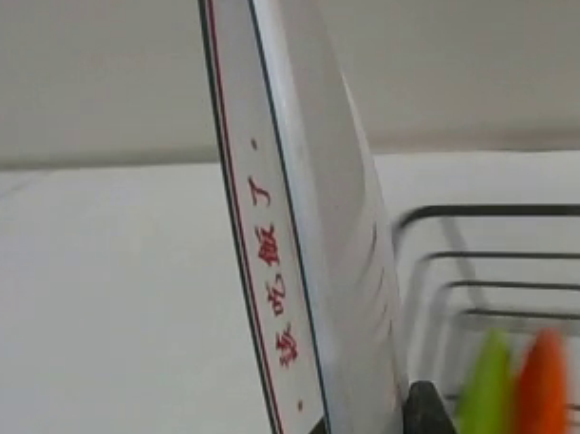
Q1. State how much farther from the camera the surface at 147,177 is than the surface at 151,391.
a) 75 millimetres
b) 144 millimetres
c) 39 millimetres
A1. b) 144 millimetres

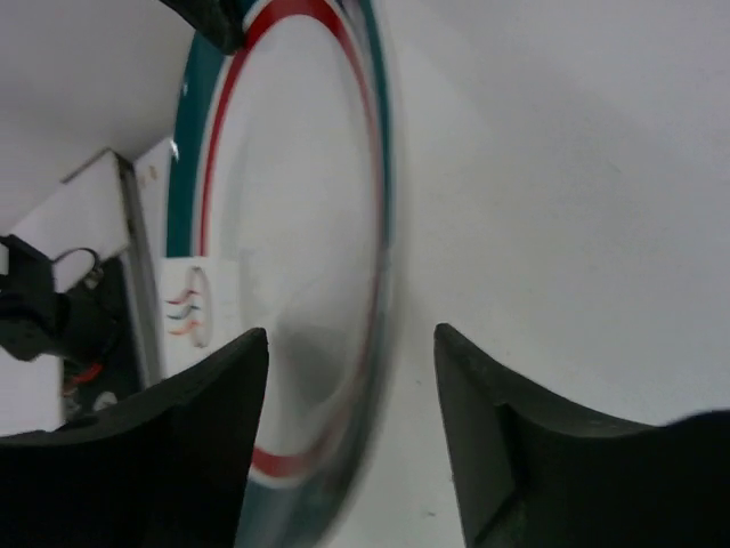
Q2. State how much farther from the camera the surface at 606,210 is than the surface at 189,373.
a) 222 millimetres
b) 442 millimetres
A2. a) 222 millimetres

